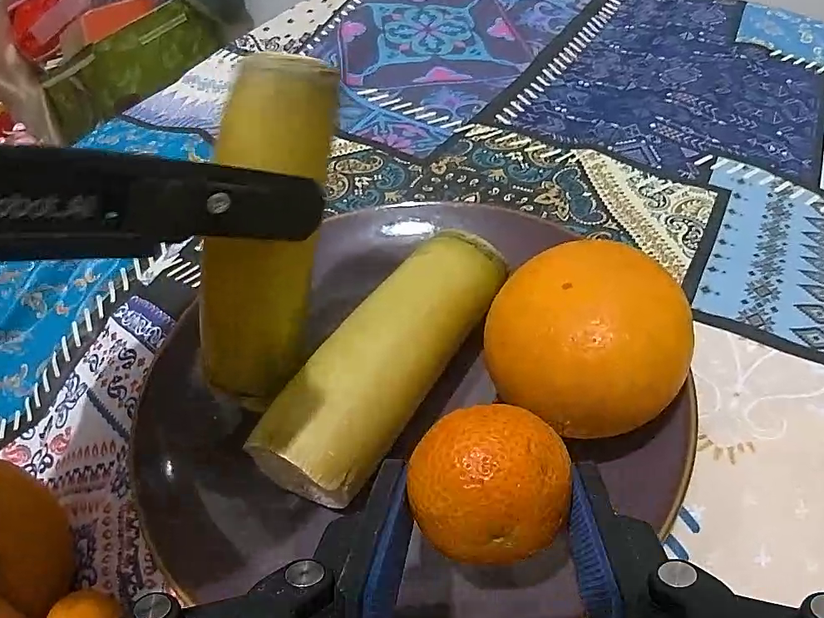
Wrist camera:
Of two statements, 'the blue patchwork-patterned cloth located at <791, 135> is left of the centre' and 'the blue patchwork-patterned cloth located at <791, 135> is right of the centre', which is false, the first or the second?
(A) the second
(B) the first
(B) the first

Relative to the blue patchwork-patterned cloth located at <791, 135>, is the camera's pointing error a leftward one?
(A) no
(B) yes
(B) yes

